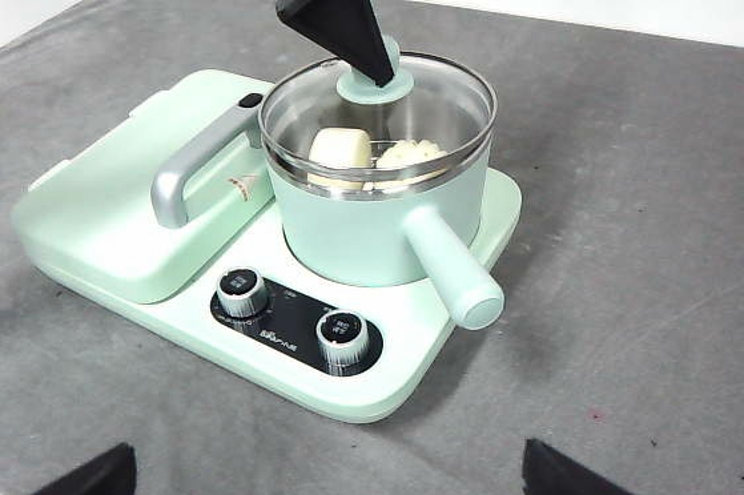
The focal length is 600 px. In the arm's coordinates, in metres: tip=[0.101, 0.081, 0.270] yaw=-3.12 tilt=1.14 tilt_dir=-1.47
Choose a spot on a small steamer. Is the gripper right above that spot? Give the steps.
Small steamer: pixel (378, 233)
Going straight down, the gripper lands: below the picture
Offset right in the picture ~ 0.008 m
Offset up in the picture ~ 0.241 m
Picture right, in the arm's axes = (cos(yaw), sin(yaw)) = (cos(-3.12), sin(-3.12)) = (-1.000, -0.022)
Picture up, in the arm's axes = (-sin(yaw), cos(yaw)) = (0.022, -1.000)
Move = offset right * picture right + offset up * picture up = 0.008 * (-1.000, -0.022) + 0.241 * (0.022, -1.000) = (-0.003, -0.241) m
New position = tip + move = (0.101, 0.081) + (-0.003, -0.241) = (0.098, -0.160) m
Length of the move = sqrt((-0.003)**2 + (-0.241)**2) = 0.241 m
Lined up (within 0.02 m)? 0.241 >= 0.02, so no
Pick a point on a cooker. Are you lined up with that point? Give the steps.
Cooker: pixel (425, 330)
Going straight down, the gripper lands: below the picture
Offset right in the picture ~ 0.031 m
Offset up in the picture ~ 0.204 m
Picture right, in the arm's axes = (cos(yaw), sin(yaw)) = (cos(-3.12), sin(-3.12)) = (-1.000, -0.022)
Picture up, in the arm's axes = (-sin(yaw), cos(yaw)) = (0.022, -1.000)
Move = offset right * picture right + offset up * picture up = 0.031 * (-1.000, -0.022) + 0.204 * (0.022, -1.000) = (-0.027, -0.205) m
New position = tip + move = (0.101, 0.081) + (-0.027, -0.205) = (0.074, -0.124) m
Length of the move = sqrt((-0.027)**2 + (-0.205)**2) = 0.207 m
Lined up (within 0.02 m)? 0.207 >= 0.02, so no
